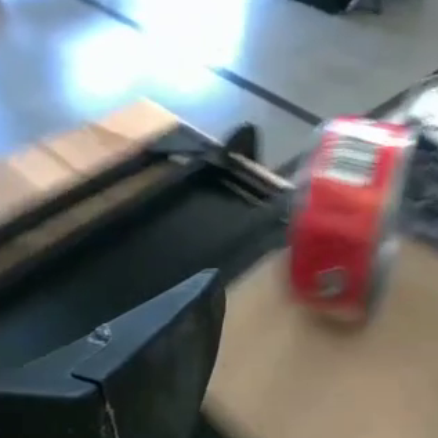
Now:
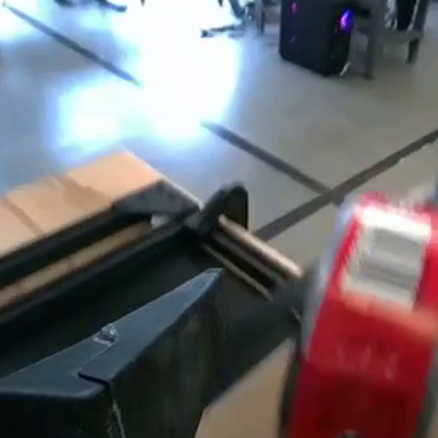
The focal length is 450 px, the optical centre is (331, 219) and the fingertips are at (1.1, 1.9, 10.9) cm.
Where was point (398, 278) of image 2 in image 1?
[357, 168]
